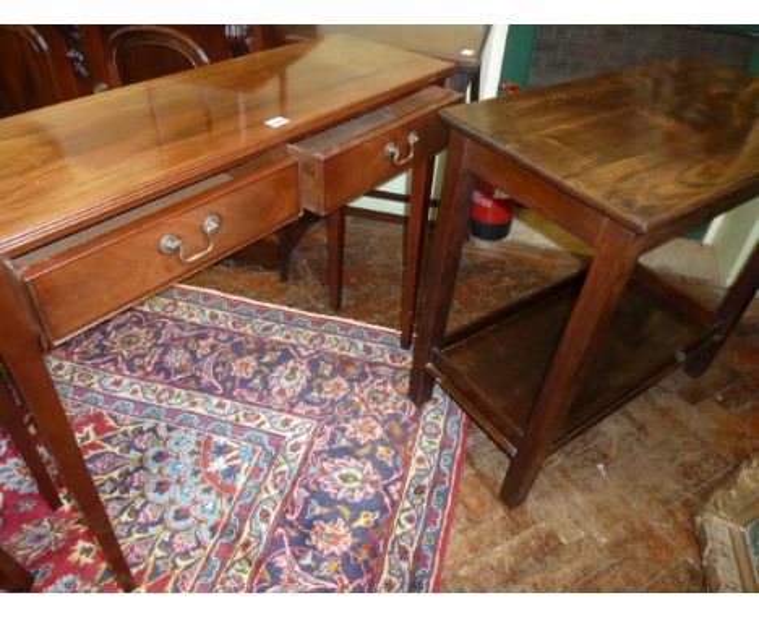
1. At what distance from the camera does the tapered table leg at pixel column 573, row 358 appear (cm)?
~132.4 centimeters
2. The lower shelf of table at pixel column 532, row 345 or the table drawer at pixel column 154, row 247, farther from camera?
the lower shelf of table
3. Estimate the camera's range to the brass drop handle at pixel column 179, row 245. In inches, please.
~45.9 inches
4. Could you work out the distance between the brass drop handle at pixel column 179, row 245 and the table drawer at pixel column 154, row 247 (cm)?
~3.7 centimeters
